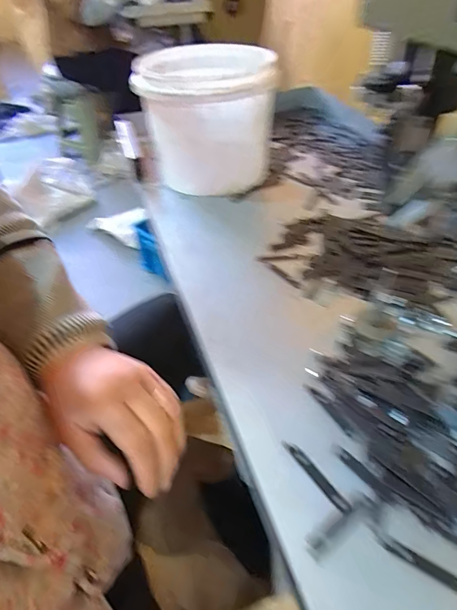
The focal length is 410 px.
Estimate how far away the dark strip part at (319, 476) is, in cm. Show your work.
Edges: (285, 442), (347, 510)
True size ≈ 6.3 cm
Apparent size = sqrt((347 - 285)^2 + (510 - 442)^2) = 92 px
Depth = focal length * true size / apparent size = 410 * 6.3 / 92 = 28.1 cm
